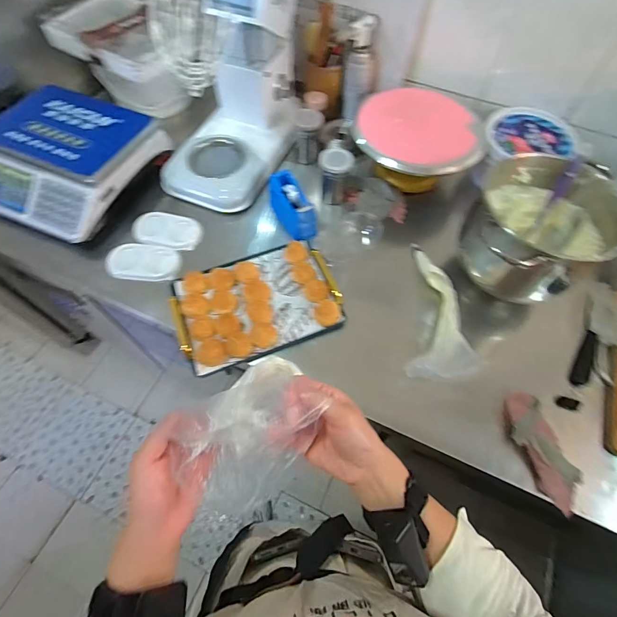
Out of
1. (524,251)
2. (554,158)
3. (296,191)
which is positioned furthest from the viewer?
(296,191)

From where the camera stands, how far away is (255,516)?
1168 mm

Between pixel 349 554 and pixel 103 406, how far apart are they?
3.903 feet

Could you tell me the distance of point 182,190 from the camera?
0.852m

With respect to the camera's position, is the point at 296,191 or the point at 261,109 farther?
the point at 261,109

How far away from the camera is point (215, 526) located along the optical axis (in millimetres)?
1206

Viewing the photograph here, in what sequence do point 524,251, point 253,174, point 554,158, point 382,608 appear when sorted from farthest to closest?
point 253,174 → point 554,158 → point 524,251 → point 382,608

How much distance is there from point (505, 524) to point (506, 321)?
2.668 feet

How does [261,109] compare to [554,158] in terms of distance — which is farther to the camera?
[261,109]

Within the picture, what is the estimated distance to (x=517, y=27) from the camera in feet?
2.459

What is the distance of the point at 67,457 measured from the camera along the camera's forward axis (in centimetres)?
128.9

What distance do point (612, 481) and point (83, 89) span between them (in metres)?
1.446

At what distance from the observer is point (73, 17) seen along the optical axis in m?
0.846

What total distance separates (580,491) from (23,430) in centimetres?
161.6

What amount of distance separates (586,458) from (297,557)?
508mm

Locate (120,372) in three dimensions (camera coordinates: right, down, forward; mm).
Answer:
(-697, 238, 1392)

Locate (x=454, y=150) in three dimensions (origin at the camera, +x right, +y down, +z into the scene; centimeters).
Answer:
(36.3, -39.2, 90.3)

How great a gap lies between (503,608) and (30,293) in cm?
126.3

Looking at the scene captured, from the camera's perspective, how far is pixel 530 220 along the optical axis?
70.2 centimetres

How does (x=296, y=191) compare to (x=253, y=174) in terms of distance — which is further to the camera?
(x=253, y=174)

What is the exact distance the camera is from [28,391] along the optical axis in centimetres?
138.7

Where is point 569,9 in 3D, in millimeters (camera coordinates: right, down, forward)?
(510, -584, 698)

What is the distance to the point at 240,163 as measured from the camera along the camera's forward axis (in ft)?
2.818
